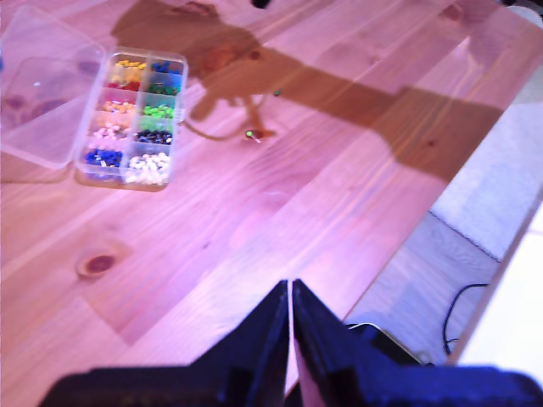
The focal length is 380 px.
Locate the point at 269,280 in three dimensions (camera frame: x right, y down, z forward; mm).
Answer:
(-5, 49, 261)

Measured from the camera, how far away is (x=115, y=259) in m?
0.25

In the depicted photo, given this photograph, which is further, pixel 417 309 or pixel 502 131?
pixel 502 131

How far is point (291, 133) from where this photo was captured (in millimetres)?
335

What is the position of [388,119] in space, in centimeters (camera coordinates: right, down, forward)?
(10.5, -8.5, 36.5)

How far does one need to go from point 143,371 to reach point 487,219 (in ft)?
4.90

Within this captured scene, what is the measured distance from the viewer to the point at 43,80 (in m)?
0.32

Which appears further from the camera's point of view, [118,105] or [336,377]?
[118,105]

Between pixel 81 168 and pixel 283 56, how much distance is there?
223 millimetres

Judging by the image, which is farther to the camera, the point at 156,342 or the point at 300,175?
the point at 300,175

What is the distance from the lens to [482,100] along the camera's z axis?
0.40m

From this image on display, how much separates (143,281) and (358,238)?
0.510 ft

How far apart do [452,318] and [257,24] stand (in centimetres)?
105.5

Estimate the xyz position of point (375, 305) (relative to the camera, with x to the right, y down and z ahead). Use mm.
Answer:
(288, 286, 1128)

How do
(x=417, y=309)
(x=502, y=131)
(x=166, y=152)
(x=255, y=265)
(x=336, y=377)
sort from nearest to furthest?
(x=336, y=377) < (x=255, y=265) < (x=166, y=152) < (x=417, y=309) < (x=502, y=131)

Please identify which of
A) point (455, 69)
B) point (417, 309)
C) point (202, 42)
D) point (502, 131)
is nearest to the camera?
point (202, 42)

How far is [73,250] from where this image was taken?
25.0 centimetres

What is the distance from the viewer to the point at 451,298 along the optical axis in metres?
1.18

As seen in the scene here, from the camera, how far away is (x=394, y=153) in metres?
0.34

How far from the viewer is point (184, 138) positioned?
0.31 metres

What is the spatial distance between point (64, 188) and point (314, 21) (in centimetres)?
31.2

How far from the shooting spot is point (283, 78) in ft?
1.21

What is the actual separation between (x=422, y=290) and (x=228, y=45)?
102.1 centimetres
